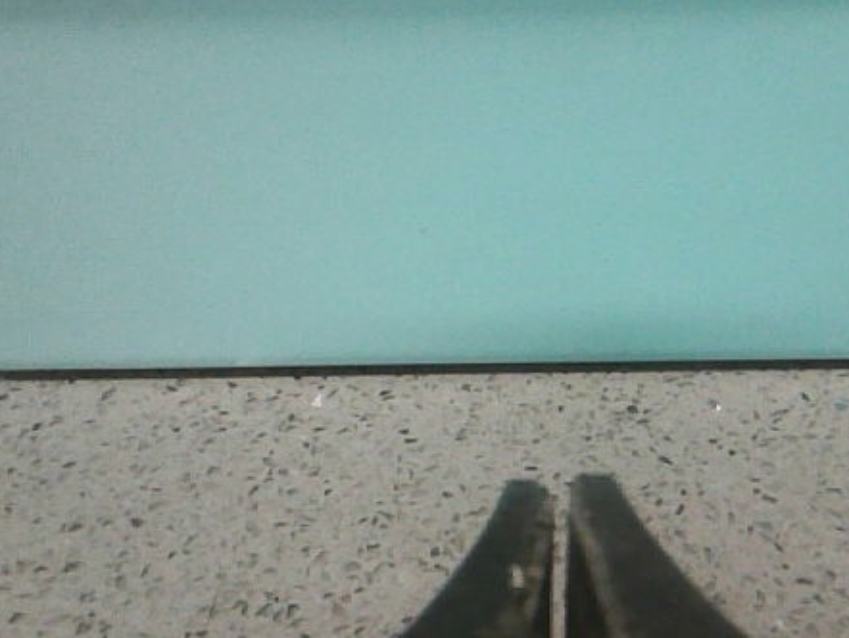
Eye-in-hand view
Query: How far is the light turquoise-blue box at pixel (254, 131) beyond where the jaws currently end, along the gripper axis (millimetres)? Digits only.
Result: 81
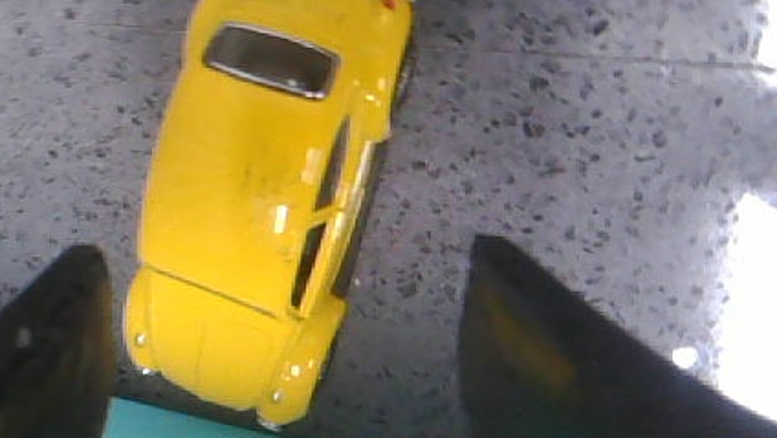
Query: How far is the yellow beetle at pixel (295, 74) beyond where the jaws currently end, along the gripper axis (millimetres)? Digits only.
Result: 65
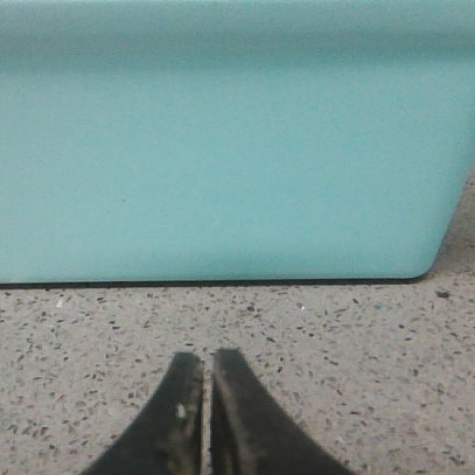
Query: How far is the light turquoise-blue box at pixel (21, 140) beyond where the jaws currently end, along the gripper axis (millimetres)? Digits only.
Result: 81
